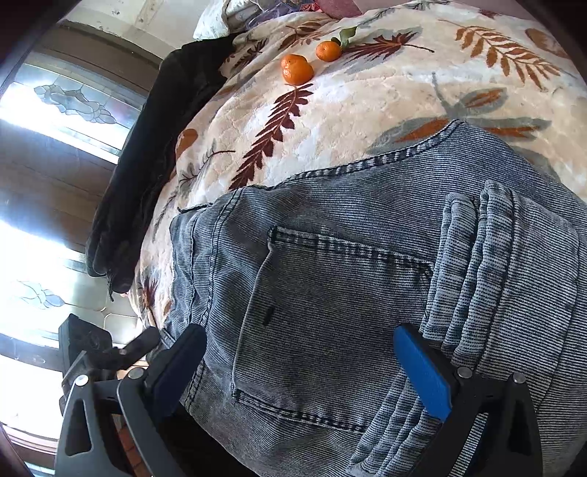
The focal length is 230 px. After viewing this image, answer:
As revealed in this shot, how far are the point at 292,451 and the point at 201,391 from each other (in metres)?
0.08

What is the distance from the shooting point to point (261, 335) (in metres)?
0.11

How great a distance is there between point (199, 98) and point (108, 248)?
1.280 feet

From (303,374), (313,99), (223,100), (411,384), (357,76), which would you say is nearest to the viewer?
(411,384)

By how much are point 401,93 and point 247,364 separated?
234 mm

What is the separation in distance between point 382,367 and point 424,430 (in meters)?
0.04

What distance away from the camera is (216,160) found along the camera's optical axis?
26.0cm

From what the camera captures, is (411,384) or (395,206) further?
(395,206)

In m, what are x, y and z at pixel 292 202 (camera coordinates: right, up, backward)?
(-0.003, 0.036, -0.144)

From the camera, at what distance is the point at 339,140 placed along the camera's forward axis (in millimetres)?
168

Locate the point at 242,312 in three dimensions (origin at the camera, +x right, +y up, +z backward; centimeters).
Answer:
(-3.1, -3.0, -12.1)

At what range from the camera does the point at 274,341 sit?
0.11 meters

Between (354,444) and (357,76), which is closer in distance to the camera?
(354,444)

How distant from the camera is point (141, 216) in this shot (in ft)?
1.27

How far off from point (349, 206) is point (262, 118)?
0.667 ft

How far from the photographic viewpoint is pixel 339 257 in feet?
0.39

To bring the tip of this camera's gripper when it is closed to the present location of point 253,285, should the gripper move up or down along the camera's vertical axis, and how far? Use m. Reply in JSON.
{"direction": "up", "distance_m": 0.021}

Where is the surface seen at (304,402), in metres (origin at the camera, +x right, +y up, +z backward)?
(0.004, -0.076, -0.102)

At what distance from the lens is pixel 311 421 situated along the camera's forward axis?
0.325 ft

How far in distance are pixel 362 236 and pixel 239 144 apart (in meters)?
0.22

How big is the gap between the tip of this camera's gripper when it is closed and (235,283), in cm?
4.4

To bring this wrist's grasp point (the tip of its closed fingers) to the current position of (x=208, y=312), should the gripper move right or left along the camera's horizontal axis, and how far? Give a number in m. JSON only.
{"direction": "left", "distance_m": 0.061}

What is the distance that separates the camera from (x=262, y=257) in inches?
5.12

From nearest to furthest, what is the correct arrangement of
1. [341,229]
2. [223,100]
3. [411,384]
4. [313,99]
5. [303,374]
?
[411,384], [303,374], [341,229], [313,99], [223,100]

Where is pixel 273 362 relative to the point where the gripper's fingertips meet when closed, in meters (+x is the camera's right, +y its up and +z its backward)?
(-0.014, -0.017, 0.022)

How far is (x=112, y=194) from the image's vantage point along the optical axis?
342mm

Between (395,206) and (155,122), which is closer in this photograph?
(395,206)
